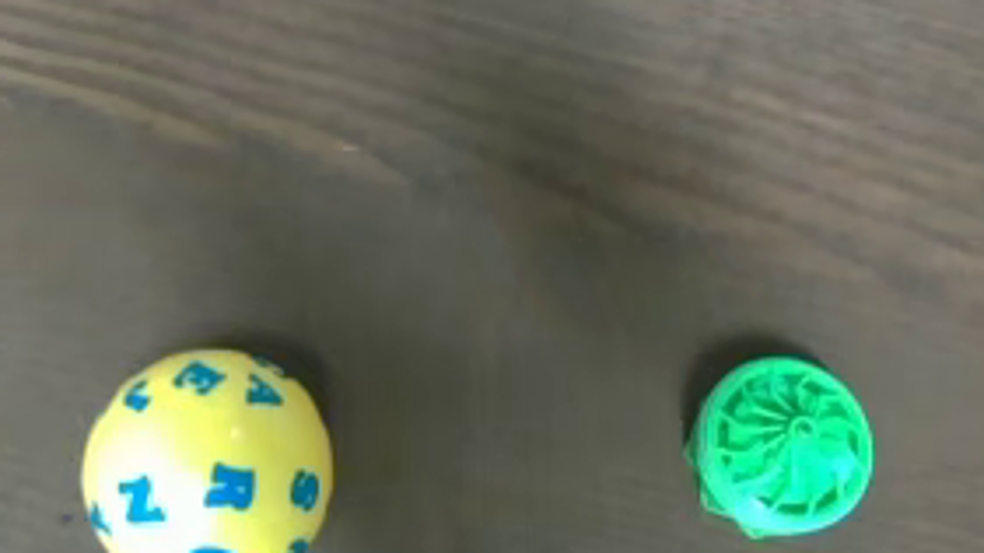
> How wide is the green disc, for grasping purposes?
0.051 meters
